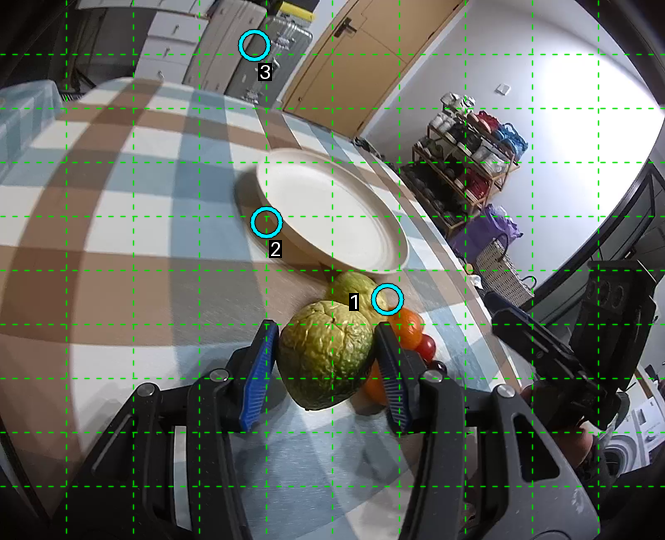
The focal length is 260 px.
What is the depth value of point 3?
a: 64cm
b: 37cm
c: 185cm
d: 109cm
d
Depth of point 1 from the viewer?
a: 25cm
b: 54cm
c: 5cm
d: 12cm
a
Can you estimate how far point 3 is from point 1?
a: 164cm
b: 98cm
a
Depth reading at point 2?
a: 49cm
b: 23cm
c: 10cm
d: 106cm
b
